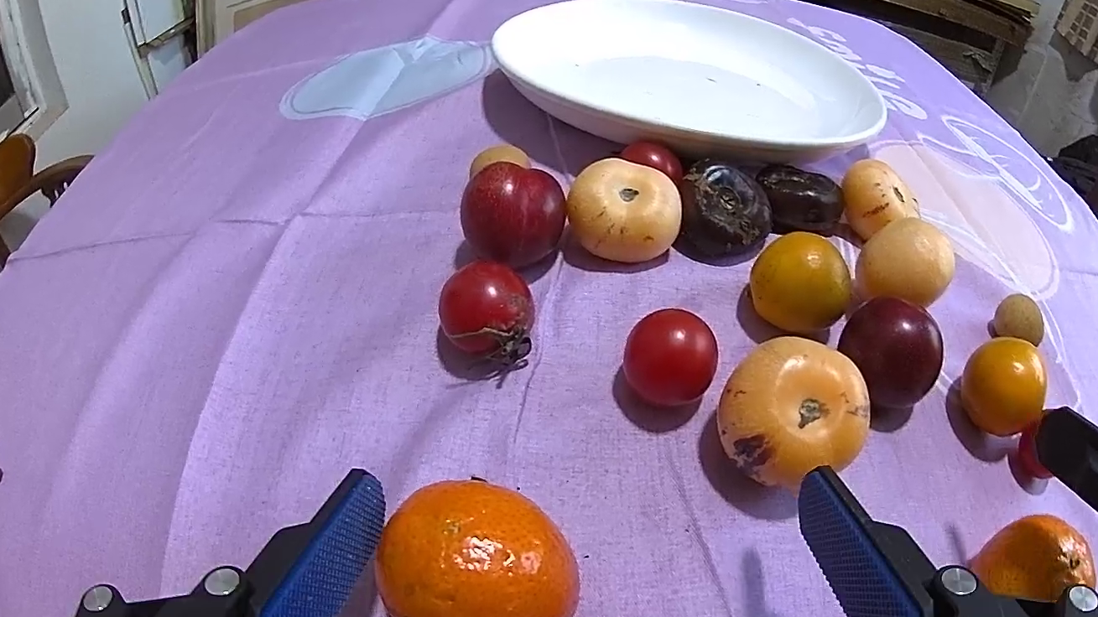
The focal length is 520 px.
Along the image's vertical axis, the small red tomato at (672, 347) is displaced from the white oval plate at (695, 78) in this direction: down.
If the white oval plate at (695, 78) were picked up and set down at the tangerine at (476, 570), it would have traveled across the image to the left.
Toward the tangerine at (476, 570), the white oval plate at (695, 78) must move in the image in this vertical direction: down.
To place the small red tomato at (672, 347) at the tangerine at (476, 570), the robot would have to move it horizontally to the left in the image.
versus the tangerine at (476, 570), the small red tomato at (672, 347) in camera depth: farther
